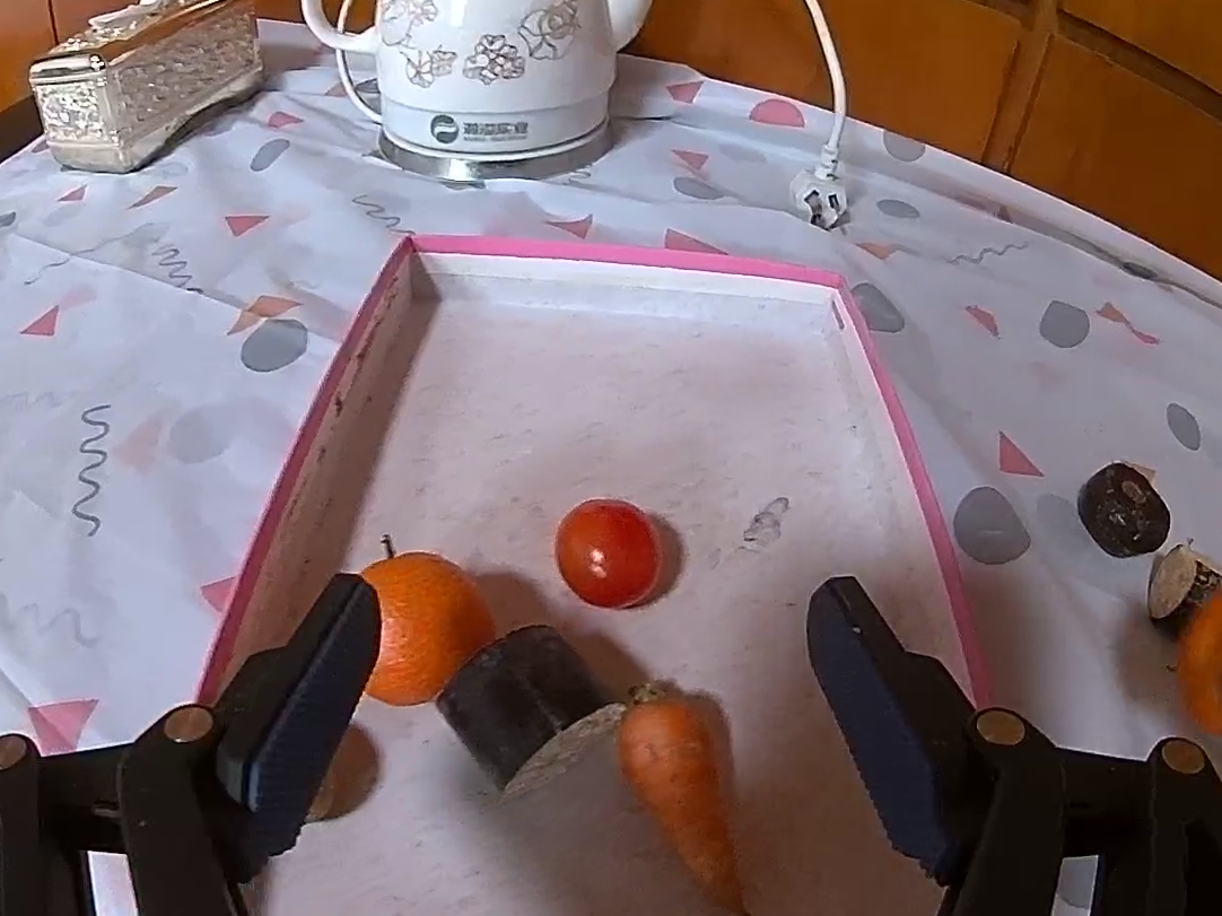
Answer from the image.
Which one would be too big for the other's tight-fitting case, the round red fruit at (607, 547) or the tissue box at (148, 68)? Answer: the tissue box
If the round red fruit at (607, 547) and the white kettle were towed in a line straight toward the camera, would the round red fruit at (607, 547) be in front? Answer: yes
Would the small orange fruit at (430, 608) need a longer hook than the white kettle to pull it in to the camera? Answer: no
